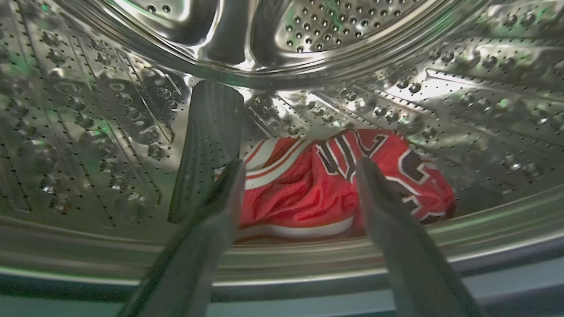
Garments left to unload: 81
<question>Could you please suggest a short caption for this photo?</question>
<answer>A gripper reaches toward a red jersey in a metal drum.</answer>
<question>how much further is the spot at [324, 307] than the spot at [67, 275] from the cam
Give it in inches.</question>
<answer>1.1 in</answer>
<question>For the log: distance between the crumpled red jersey at [297, 198] and the drum at [344, 16] (inches)?</question>
<answer>10.1 in</answer>
<question>Which one is less deep in the scene, the spot at [253, 225] or the drum at [344, 16]?</question>
<answer>the spot at [253, 225]</answer>
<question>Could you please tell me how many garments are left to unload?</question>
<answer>81 garments</answer>
<question>Camera-to-crumpled red jersey at [297, 198] range (inches)?</question>
<answer>8.3 in</answer>
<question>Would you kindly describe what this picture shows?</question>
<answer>A crumpled red garment with white and black trim lies inside a shiny, perforated metal drum, with blurry gripper fingers in the foreground.</answer>
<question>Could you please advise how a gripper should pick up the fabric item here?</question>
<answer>Pinch a raised fold of the cloth gently and lift it slowly so it doesn't snag.</answer>
